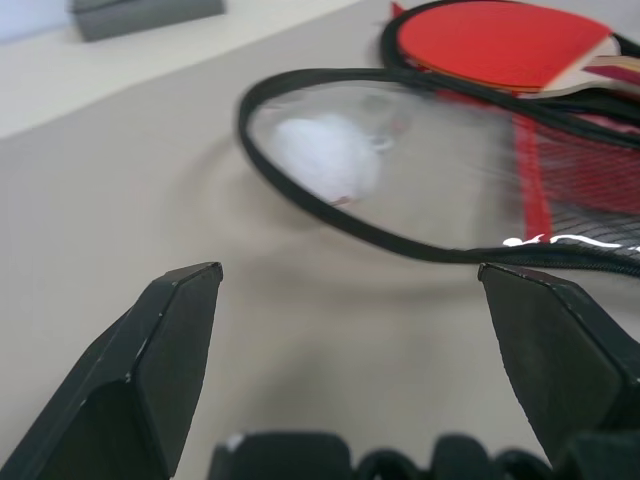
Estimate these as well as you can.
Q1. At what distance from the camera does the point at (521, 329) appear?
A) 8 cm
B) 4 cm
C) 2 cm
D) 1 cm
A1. A

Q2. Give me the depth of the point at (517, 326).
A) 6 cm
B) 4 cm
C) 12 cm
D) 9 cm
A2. D

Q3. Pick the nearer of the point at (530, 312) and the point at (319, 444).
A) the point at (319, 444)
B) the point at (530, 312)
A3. A

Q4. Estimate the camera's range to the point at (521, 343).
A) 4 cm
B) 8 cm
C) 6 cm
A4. B

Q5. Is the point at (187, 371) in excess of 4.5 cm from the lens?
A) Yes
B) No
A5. A

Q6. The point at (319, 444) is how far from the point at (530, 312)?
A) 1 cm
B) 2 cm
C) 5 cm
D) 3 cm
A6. C

